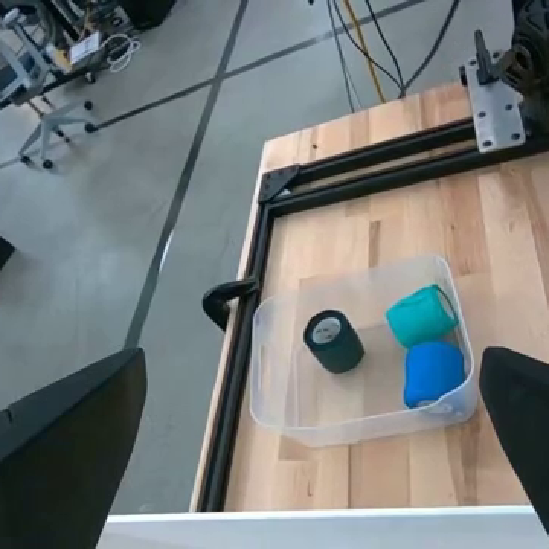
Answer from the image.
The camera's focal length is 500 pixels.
Q: If something were placed exactly halfway between the teal-green bandage roll at column 421, row 319 and the dark green roll at column 333, row 342, would it appear to the left of the teal-green bandage roll at column 421, row 319?
a) no
b) yes
A: b)
Q: Suppose the camera faces due south. Is the dark green roll at column 333, row 342 on the west or east side of the teal-green bandage roll at column 421, row 319?
a) east
b) west
A: a)
Q: Is the left half of the image free of the blue roll at column 435, row 359?
a) no
b) yes
A: b)
